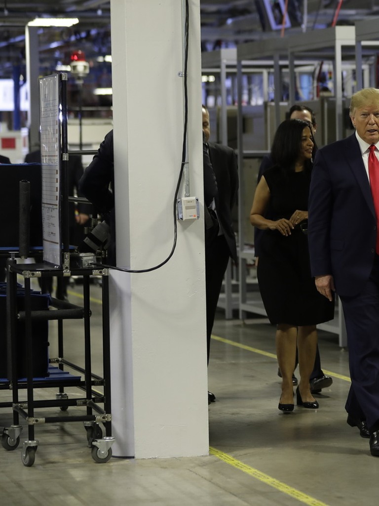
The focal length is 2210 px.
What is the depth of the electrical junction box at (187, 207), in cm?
979.8
